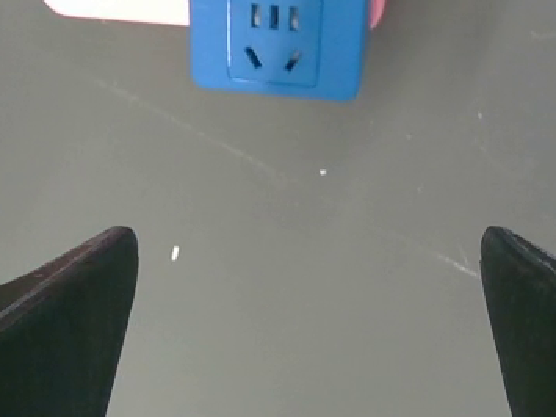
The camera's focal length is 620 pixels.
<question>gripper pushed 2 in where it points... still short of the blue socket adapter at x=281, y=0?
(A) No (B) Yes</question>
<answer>B</answer>
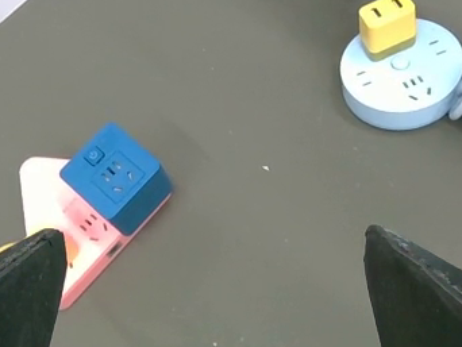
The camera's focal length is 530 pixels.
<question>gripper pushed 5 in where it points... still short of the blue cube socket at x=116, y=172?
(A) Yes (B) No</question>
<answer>A</answer>
